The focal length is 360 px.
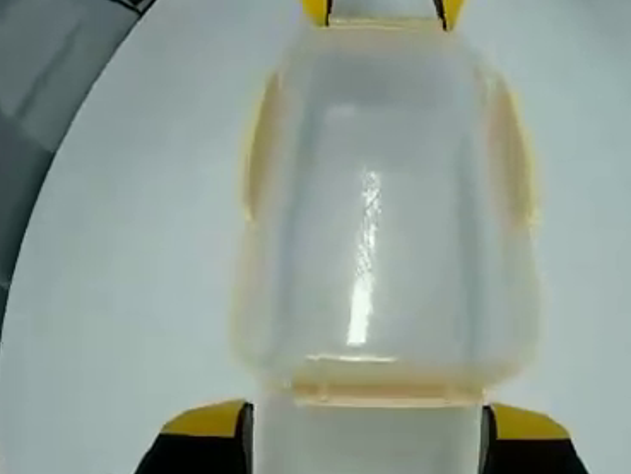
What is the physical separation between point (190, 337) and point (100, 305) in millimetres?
73

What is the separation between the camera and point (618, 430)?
5.39 inches

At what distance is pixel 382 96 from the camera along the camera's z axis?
0.239 m

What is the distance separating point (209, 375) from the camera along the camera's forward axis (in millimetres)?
183

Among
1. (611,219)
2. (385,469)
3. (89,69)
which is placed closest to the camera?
(385,469)

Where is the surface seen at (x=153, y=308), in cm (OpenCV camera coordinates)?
(-9.9, 4.3, 20.0)

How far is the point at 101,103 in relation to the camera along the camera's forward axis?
0.276 m

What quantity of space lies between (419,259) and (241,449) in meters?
0.142

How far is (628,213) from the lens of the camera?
18.6 centimetres

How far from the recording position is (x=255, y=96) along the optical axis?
0.252 metres

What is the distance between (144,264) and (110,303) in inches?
1.42

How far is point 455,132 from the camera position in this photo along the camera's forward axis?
0.728 ft

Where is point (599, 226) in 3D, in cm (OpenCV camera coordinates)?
(18.7, -0.6, 18.6)

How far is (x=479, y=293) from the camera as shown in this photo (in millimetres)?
182

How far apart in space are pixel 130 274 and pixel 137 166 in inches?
3.22

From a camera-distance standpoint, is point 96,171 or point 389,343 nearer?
point 389,343

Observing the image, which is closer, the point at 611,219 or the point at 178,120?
the point at 611,219

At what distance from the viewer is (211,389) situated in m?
0.180

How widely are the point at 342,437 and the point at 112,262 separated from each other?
0.179m

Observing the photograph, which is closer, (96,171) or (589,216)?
(589,216)

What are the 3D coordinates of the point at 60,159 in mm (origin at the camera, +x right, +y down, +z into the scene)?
(-230, -66, 258)

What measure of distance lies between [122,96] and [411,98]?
24.8 cm

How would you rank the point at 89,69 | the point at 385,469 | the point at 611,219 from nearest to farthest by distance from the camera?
1. the point at 385,469
2. the point at 611,219
3. the point at 89,69
